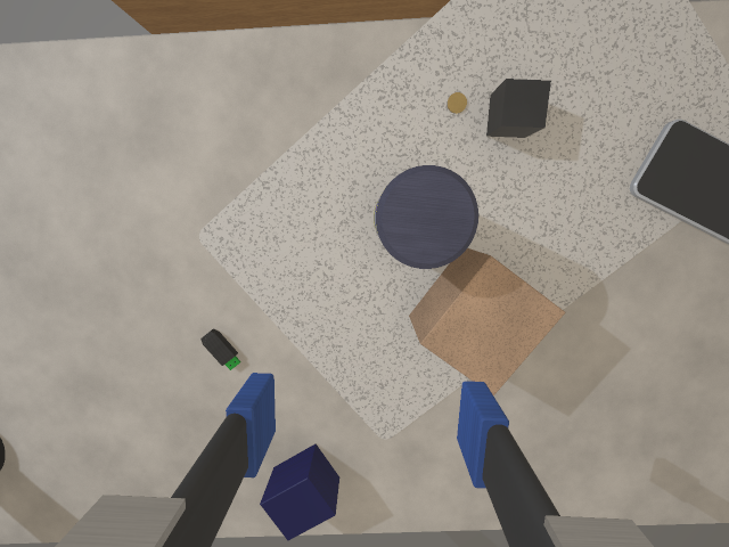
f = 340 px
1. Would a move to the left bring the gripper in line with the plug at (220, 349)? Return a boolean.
True
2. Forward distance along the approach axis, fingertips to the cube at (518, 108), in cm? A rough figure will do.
20 cm
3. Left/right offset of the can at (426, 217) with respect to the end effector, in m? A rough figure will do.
Right 0.04 m
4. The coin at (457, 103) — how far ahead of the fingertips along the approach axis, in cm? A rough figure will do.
24 cm
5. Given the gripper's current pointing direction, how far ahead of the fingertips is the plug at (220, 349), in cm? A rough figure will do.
22 cm
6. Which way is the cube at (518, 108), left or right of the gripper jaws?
Right
